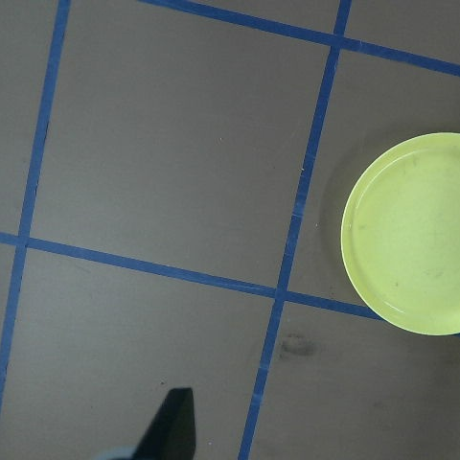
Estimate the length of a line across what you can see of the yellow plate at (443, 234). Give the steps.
Real size ≈ 18.5 cm
Edge pixels: (441, 133), (441, 334)
Apparent size = 334 - 133 = 201 px
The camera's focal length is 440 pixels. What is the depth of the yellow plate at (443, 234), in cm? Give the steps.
Distance from the camera = focal length · real size / apparent size = 440 · 18.5 / 201 = 40.5 cm
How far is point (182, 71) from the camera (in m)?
0.396
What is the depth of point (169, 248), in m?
0.412
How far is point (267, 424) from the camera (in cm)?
43.3
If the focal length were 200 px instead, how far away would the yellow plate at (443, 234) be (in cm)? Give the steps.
Distance from the camera = focal length · real size / apparent size = 200 · 18.5 / 201 = 18.4 cm
